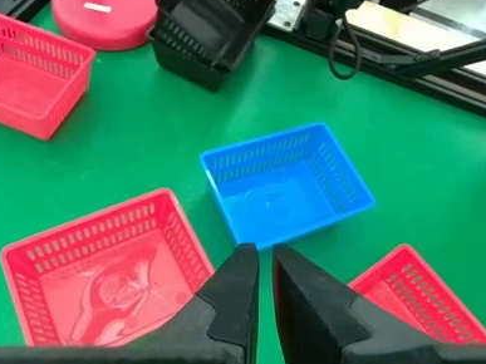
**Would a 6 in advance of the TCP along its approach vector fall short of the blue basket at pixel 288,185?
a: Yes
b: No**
a: Yes

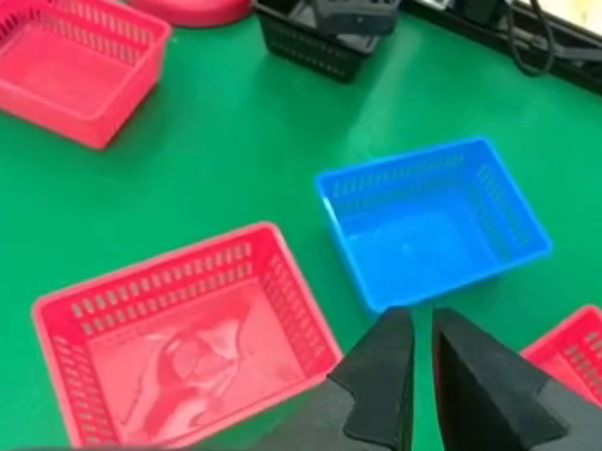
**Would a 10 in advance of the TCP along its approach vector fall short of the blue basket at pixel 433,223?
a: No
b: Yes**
b: Yes

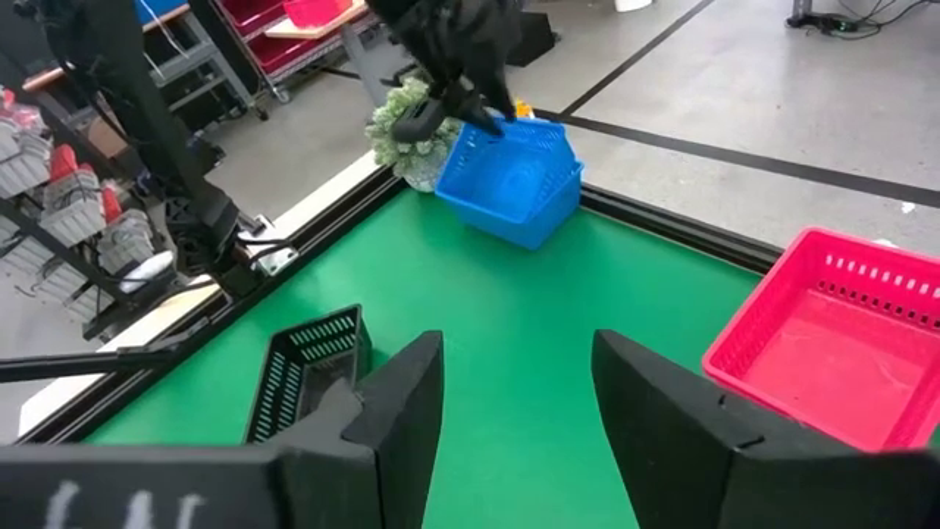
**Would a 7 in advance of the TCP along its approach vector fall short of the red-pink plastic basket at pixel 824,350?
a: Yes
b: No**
a: Yes

